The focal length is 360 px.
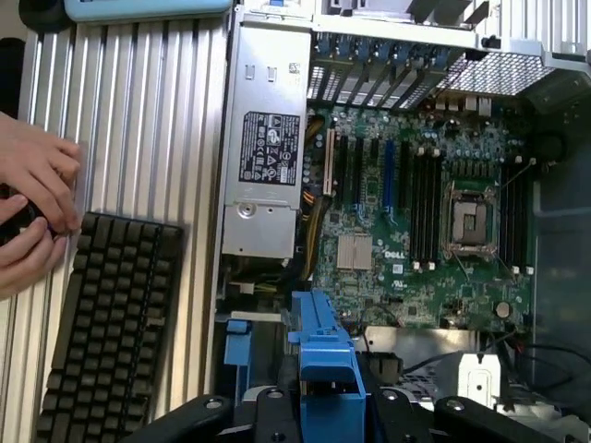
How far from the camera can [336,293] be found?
47.1 cm

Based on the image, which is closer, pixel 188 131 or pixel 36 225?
pixel 36 225

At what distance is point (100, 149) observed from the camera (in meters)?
0.484

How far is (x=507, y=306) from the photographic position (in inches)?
18.98

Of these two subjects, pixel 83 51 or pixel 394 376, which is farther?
pixel 83 51

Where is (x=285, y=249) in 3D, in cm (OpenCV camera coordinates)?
(-0.8, 2.1, 32.2)

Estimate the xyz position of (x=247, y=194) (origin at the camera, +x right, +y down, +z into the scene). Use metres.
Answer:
(-0.042, -0.028, 0.322)

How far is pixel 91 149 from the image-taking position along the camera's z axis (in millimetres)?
487

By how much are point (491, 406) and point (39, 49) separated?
2.361 feet

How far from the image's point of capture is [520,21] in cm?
53.3

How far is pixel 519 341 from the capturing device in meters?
0.478

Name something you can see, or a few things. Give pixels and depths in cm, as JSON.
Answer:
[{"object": "person", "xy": [39, 173], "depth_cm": 43.0}]

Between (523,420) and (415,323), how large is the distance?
14.9 cm

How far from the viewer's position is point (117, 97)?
0.490 m

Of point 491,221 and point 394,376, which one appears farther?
point 491,221

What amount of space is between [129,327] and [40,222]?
163 mm

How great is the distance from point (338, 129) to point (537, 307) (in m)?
0.355

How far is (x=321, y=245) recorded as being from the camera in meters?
0.473
